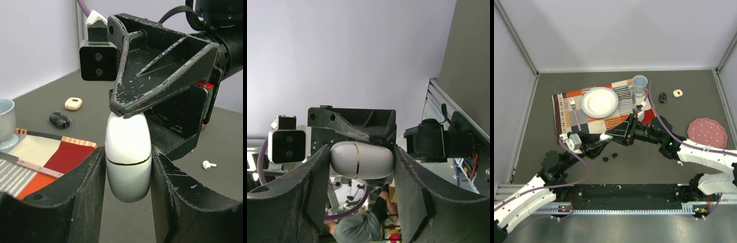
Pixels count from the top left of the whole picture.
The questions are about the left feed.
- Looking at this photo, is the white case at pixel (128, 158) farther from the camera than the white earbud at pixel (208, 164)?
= nope
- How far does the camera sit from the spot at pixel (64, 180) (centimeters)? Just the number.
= 9
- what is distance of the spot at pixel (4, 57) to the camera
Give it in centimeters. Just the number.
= 72
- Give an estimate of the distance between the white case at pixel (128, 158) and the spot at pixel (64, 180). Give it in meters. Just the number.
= 0.03
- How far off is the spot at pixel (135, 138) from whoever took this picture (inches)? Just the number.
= 4
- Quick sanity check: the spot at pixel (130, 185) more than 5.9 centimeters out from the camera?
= yep
